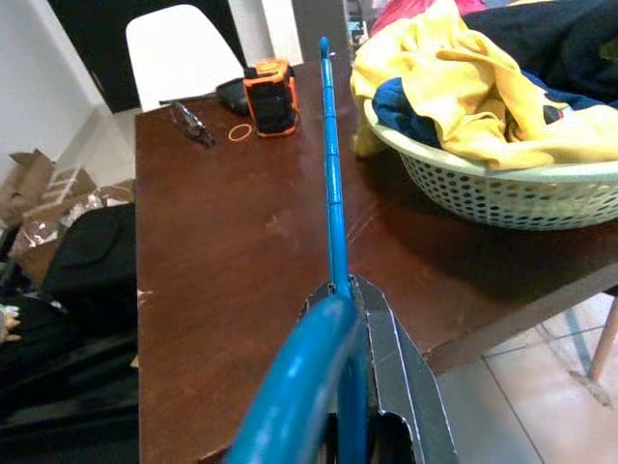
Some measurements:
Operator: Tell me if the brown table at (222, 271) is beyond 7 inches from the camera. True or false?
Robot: True
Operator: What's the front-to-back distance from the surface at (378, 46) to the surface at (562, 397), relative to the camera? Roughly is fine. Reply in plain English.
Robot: I'd say 17 inches.
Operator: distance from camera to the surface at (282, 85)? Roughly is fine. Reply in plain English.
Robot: Maybe 19 inches.
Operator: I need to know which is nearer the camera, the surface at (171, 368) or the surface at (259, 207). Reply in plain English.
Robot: The surface at (171, 368) is the nearer one.
